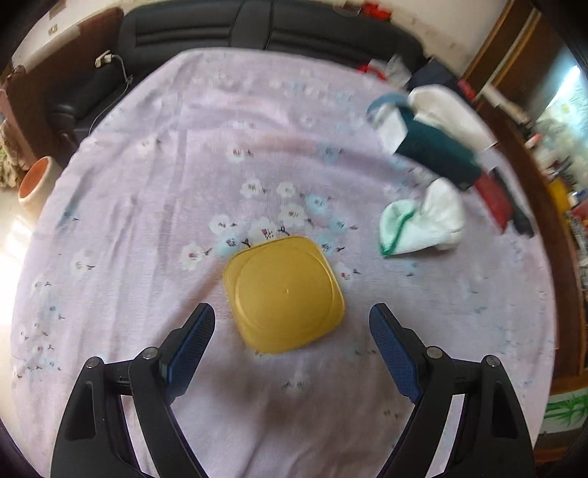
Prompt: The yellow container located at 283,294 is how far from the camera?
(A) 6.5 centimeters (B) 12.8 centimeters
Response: B

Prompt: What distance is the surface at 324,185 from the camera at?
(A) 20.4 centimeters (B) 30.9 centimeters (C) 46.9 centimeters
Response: A

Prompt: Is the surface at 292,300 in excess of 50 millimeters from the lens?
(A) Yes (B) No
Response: A

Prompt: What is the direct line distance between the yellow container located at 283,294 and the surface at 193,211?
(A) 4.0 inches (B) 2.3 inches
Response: A

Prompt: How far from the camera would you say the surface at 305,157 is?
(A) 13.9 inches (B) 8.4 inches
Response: B

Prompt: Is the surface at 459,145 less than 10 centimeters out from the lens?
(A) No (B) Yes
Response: A

